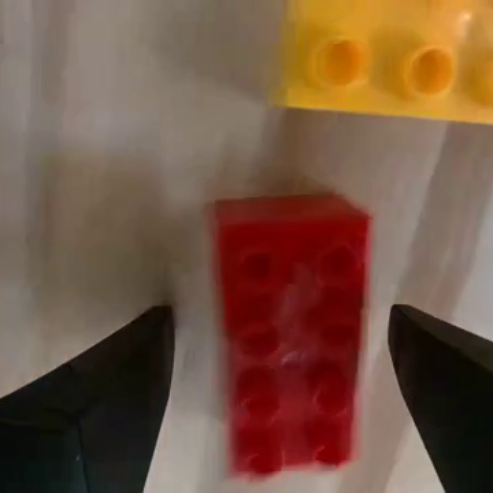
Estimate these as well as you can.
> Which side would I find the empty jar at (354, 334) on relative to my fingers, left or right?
not found
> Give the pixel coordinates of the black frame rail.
can't see any black frame rail
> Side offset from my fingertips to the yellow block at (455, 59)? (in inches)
1.0 right
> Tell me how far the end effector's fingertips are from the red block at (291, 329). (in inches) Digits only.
0.6
